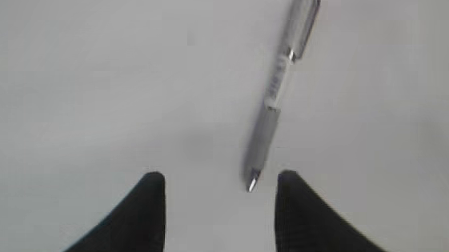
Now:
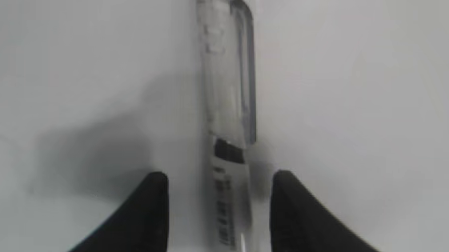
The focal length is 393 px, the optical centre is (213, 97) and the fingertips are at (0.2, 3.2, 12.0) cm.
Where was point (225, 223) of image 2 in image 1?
[274, 87]
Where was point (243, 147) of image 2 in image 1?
[296, 55]
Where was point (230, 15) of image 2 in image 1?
out of view
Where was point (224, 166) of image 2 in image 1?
[285, 59]
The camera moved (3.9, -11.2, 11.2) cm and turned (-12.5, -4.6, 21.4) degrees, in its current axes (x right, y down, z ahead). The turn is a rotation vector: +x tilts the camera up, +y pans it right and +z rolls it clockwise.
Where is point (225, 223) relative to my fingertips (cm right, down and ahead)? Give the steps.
In image 1: (274, 87)
Lens distortion: small
With the camera's turn undone = (274, 87) rotated by (12.5, 4.6, -21.4) degrees = (284, -29)
Parallax in y = -29 - 223 = -252 px
Pixels from centre = -29 - 97 = -126 px
Depth = (focal length * move down - pixels from centre * move ahead) / parallax = (393 * (-11.2) - (-126) * 11.2) / (-252) = (-4401.6 - (-1411.2)) / (-252) = -2990.4 / (-252) = 11.9 cm
Right of the camera = (x - centre x) * depth / focal length = (225 - 213) * 11.9 / 393 = 0.4 cm
Down from the camera = (y - centre y) * depth / focal length = (223 - 97) * 11.9 / 393 = 3.8 cm
From the fingertips = (right, down, depth) - fingertips = (0.4, 3.8, 11.9) - (0.2, 3.2, 12.0) = (0.2, 0.6, -0.1) cm
If I closed now, would that point be between the fingertips? yes
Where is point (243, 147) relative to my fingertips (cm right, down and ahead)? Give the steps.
In image 1: (296, 55)
Lens distortion: small
With the camera's turn undone = (296, 55) rotated by (12.5, 4.6, -21.4) degrees = (295, -71)
Parallax in y = -71 - 147 = -218 px
Pixels from centre = -71 - 97 = -168 px
Depth = (focal length * move down - pixels from centre * move ahead) / parallax = (393 * (-11.2) - (-168) * 11.2) / (-218) = (-4401.6 - (-1881.6)) / (-218) = -2520 / (-218) = 11.6 cm
Right of the camera = (x - centre x) * depth / focal length = (243 - 213) * 11.6 / 393 = 0.9 cm
Down from the camera = (y - centre y) * depth / focal length = (147 - 97) * 11.6 / 393 = 1.5 cm
From the fingertips = (right, down, depth) - fingertips = (0.9, 1.5, 11.6) - (0.2, 3.2, 12.0) = (0.7, -1.7, -0.4) cm
If I closed now, would that point be between the fingertips? maybe
